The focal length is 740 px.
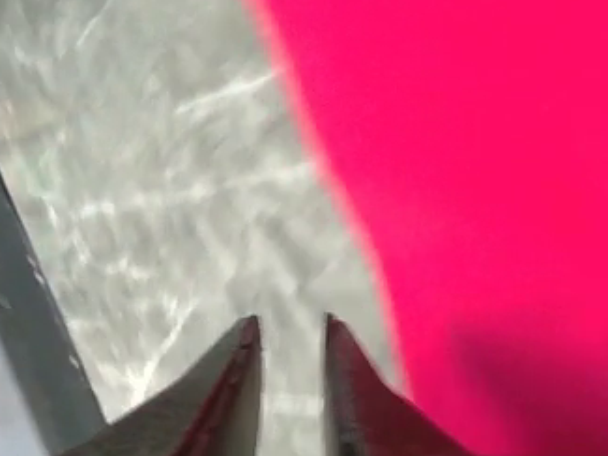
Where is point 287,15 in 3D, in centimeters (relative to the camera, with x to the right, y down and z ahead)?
(-0.5, -5.7, 20.1)

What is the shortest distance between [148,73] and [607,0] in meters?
0.17

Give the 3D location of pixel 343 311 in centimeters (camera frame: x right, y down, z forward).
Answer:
(1.1, 2.4, 21.3)

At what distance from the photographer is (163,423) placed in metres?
0.09

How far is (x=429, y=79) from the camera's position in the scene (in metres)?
0.17

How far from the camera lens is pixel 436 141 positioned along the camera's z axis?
6.70 inches

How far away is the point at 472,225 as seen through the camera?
16.7cm

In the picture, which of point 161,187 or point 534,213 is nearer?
point 534,213

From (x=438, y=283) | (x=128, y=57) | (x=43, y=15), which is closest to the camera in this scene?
(x=438, y=283)

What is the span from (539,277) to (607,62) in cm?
4.7

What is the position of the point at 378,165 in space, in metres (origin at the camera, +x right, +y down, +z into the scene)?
(0.019, -0.016, 0.186)

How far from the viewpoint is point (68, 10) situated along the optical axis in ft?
1.00

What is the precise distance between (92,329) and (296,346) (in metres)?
0.17

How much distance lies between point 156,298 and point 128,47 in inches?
4.04

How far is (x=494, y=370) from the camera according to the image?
17.1 centimetres

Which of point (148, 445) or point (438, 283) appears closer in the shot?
point (148, 445)

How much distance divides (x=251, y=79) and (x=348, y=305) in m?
0.07

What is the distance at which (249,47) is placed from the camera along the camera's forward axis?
0.712ft

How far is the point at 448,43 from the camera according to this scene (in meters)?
0.16

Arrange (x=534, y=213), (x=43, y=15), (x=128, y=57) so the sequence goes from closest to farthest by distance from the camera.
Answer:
(x=534, y=213)
(x=128, y=57)
(x=43, y=15)

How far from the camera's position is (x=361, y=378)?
0.355ft

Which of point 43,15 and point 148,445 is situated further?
point 43,15

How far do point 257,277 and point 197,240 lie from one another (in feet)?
0.12
